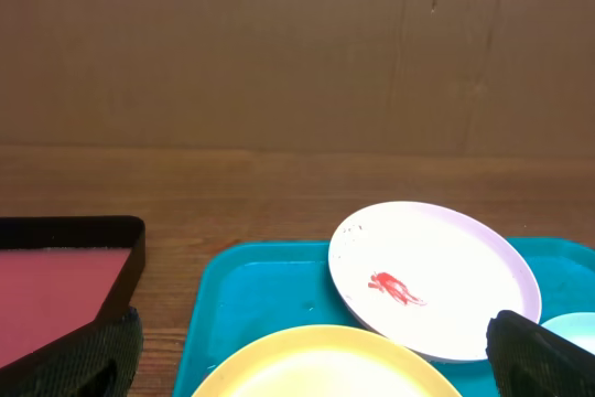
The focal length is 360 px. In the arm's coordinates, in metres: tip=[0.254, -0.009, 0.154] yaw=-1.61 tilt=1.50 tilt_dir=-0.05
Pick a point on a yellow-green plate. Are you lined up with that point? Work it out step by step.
Yellow-green plate: at (326, 369)
Spot straight below the gripper: below the image
Offset right in the image ≈ 0.019 m
Offset up in the image ≈ 0.094 m
Image right, in the arm's axes = (cos(yaw), sin(yaw)) = (cos(-1.61), sin(-1.61)) = (-0.039, -0.999)
Image up, in the arm's axes = (-sin(yaw), cos(yaw)) = (0.999, -0.039)
Move = offset right * image right + offset up * image up = 0.019 * (-0.039, -0.999) + 0.094 * (0.999, -0.039) = (0.093, -0.023) m
New position = tip + move = (0.254, -0.009) + (0.093, -0.023) = (0.347, -0.032) m
Length of the move = sqrt(0.093^2 + (-0.023)^2) = 0.096 m
Lined up (within 0.02 m)? 0.096 >= 0.02, so no
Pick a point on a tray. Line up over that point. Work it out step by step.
Tray: at (261, 298)
Spot straight below the gripper: below the image
Offset right in the image ≈ -0.036 m
Offset up in the image ≈ 0.164 m
Image right, in the arm's axes = (cos(yaw), sin(yaw)) = (cos(-1.61), sin(-1.61)) = (-0.039, -0.999)
Image up, in the arm's axes = (-sin(yaw), cos(yaw)) = (0.999, -0.039)
Move = offset right * image right + offset up * image up = -0.036 * (-0.039, -0.999) + 0.164 * (0.999, -0.039) = (0.165, 0.030) m
New position = tip + move = (0.254, -0.009) + (0.165, 0.030) = (0.419, 0.021) m
Length of the move = sqrt(0.165^2 + 0.030^2) = 0.168 m
Lined up before the move (within 0.02 m)? 0.168 >= 0.02, so no
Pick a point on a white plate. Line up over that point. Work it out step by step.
White plate: at (447, 265)
Spot straight below the gripper: below the image
Offset right in the image ≈ 0.141 m
Offset up in the image ≈ 0.207 m
Image right, in the arm's axes = (cos(yaw), sin(yaw)) = (cos(-1.61), sin(-1.61)) = (-0.039, -0.999)
Image up, in the arm's axes = (-sin(yaw), cos(yaw)) = (0.999, -0.039)
Move = offset right * image right + offset up * image up = 0.141 * (-0.039, -0.999) + 0.207 * (0.999, -0.039) = (0.201, -0.149) m
New position = tip + move = (0.254, -0.009) + (0.201, -0.149) = (0.455, -0.158) m
Length of the move = sqrt(0.201^2 + (-0.149)^2) = 0.250 m
Lined up before the move (within 0.02 m)? 0.250 >= 0.02, so no
